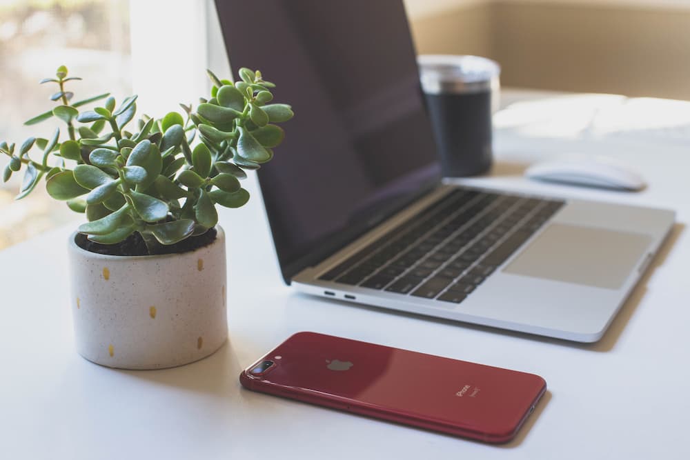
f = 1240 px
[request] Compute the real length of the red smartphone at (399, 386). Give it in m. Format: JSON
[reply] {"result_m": 0.176}
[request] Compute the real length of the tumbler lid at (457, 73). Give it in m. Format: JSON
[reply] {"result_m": 0.077}
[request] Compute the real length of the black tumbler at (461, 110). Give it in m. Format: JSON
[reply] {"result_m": 0.110}
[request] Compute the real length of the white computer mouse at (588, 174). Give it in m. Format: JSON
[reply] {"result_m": 0.105}
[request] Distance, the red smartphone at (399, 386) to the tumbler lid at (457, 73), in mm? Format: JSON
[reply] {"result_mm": 553}
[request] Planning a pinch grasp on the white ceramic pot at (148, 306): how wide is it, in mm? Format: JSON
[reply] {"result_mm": 94}
